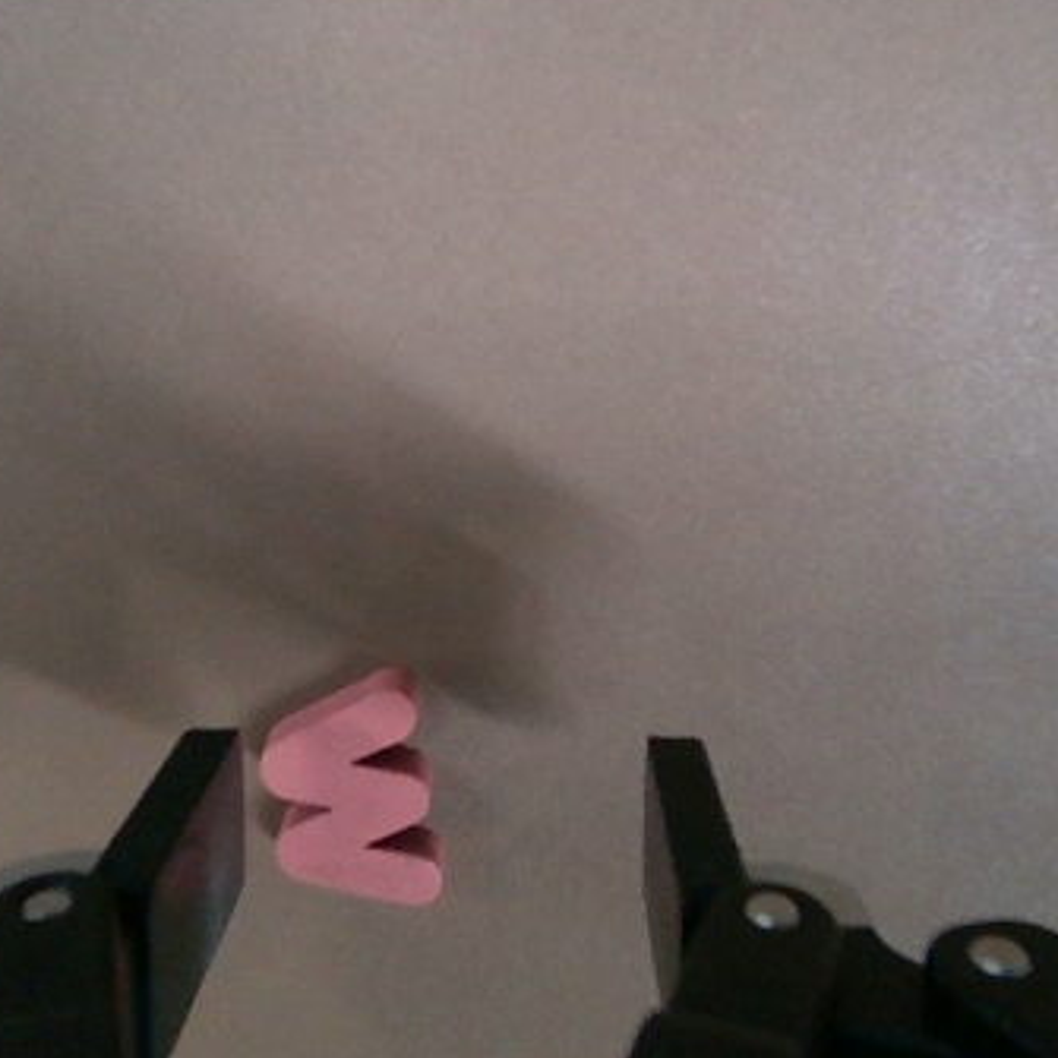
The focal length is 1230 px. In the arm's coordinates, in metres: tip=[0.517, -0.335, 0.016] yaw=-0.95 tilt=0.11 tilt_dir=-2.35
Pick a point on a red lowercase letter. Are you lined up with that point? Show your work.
Red lowercase letter: pixel (358, 797)
Where the gripper would land: (447, 748)
Gap right in the image ~ -0.012 m
Gap up in the image ~ -0.003 m
Image right, in the arm's axes = (cos(yaw), sin(yaw)) = (cos(-0.95), sin(-0.95)) = (0.582, -0.813)
Image up, in the arm's axes = (-sin(yaw), cos(yaw)) = (0.813, 0.582)
Move = gap right * image right + gap up * image up = -0.012 * (0.582, -0.813) + (-0.003) * (0.813, 0.582) = (-0.009, 0.008) m
Target = tip + move = (0.517, -0.335) + (-0.009, 0.008) = (0.508, -0.327) m
Distance to move = sqrt((-0.009)**2 + 0.008**2) = 0.012 m
Lined up (within 0.02 m)? 0.012 < 0.02, so yes
